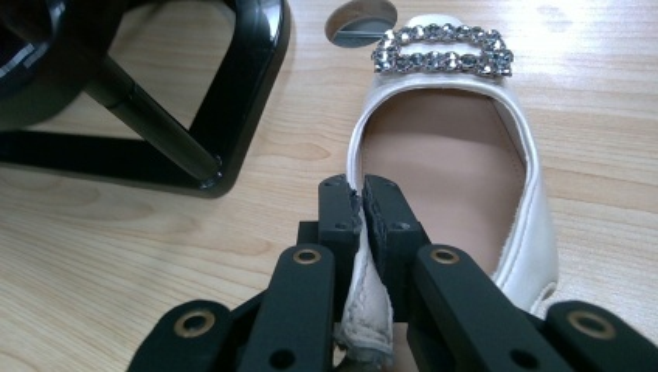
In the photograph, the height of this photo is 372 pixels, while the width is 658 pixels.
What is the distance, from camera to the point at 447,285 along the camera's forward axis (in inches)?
2.49

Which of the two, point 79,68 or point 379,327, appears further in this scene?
point 79,68

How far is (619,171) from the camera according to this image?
0.143 m

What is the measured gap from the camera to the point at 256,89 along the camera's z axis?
21.0cm

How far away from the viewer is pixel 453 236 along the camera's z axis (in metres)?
0.146

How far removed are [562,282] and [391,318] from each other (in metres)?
0.090

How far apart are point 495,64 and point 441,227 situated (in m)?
0.070

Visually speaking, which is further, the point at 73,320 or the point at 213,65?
the point at 213,65

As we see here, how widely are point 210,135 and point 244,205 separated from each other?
49 millimetres

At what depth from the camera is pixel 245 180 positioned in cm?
19.3

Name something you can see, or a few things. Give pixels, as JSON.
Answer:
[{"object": "rhinestone buckle", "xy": [443, 53]}]

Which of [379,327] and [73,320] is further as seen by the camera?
[73,320]

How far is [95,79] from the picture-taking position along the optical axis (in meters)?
0.120

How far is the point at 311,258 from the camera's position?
7.5 cm

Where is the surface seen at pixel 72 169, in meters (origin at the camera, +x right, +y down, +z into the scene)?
(-0.170, -0.011, 0.223)

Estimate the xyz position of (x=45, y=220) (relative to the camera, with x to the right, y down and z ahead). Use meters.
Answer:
(-0.187, 0.023, 0.222)

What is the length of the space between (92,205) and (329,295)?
0.717ft

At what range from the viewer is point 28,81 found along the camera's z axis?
0.357 ft
